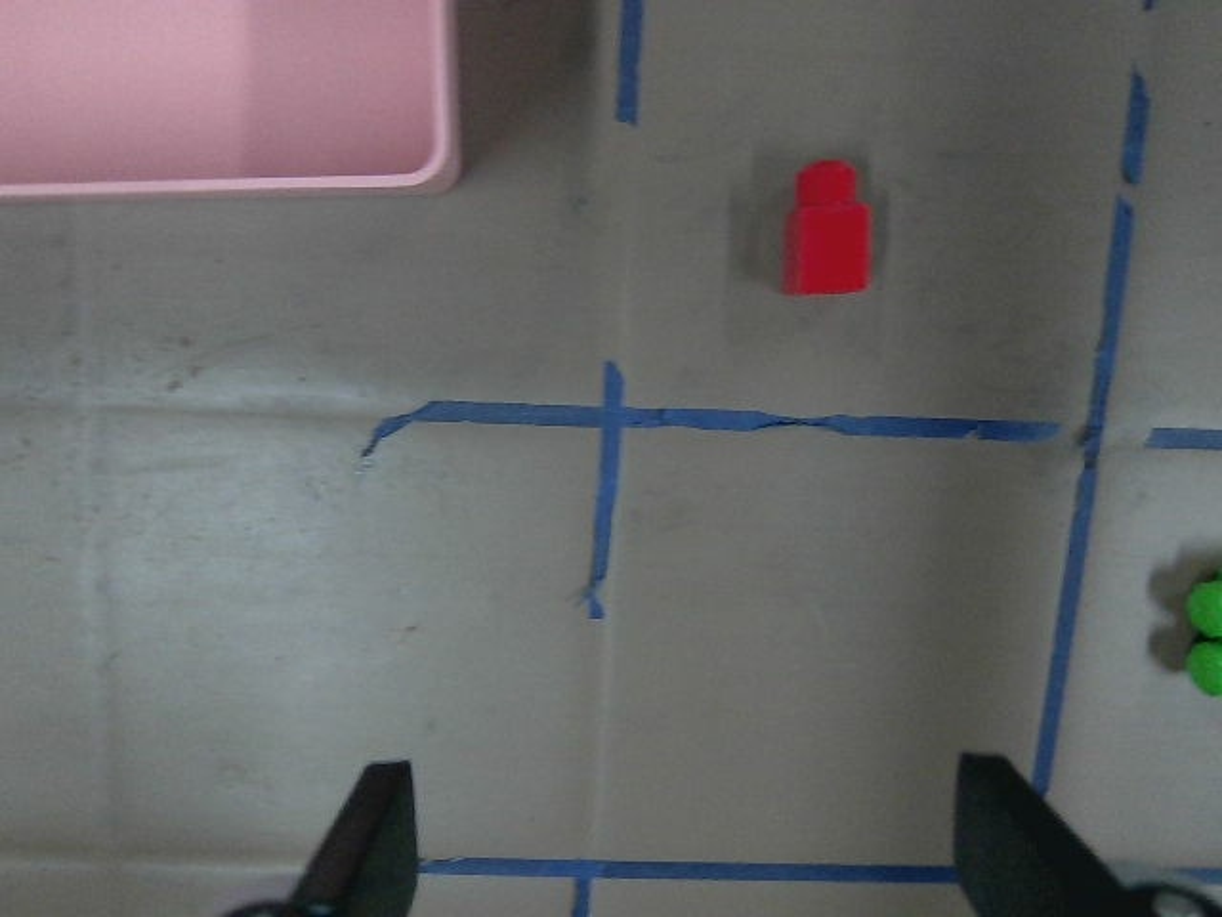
* **the small red block end-to-end length:** 6 cm
* **the small red block_width:** 3 cm
* **sensor-to-small red block distance:** 38 cm
